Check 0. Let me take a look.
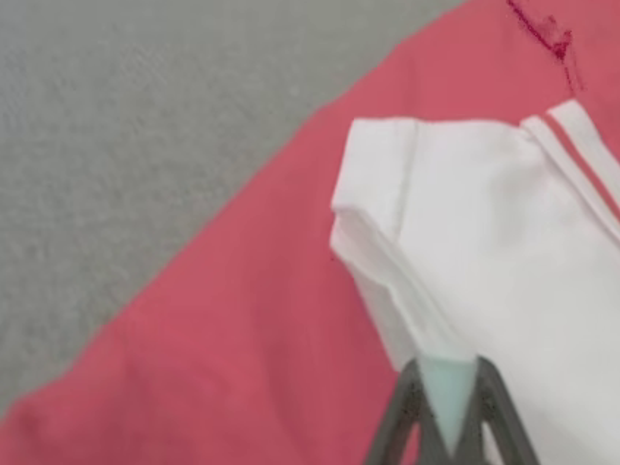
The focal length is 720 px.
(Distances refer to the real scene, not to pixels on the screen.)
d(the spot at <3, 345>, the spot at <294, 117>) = 11.4 cm
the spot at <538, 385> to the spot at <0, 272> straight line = 12.3 cm
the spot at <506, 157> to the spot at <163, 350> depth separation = 2.9 cm
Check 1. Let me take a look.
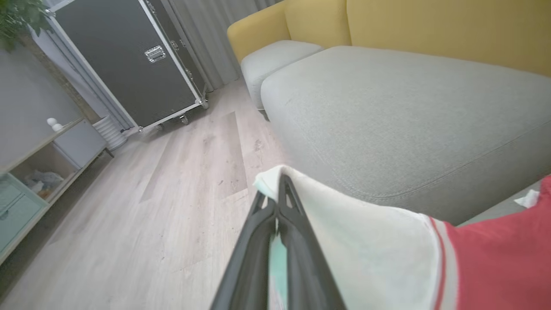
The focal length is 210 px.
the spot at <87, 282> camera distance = 92.4 cm
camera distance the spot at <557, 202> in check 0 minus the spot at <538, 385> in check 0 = 3.7 cm
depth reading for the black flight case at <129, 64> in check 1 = 180.5 cm
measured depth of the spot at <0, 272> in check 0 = 17.6 cm
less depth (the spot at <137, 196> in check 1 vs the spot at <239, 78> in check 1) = The spot at <137, 196> in check 1
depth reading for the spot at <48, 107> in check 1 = 199.8 cm
